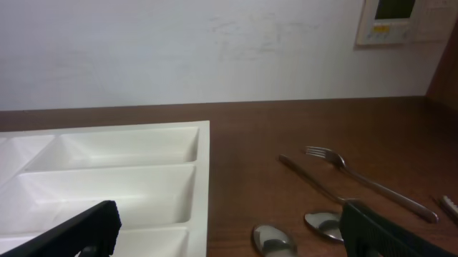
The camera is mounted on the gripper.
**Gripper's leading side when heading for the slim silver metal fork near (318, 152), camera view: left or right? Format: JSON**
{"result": "right"}

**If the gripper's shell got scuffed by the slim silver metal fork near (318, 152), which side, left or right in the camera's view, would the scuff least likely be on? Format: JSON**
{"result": "left"}

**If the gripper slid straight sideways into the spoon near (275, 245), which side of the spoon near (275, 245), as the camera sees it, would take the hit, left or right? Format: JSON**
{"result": "left"}

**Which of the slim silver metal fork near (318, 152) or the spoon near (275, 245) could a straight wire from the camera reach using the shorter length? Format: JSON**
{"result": "the spoon"}

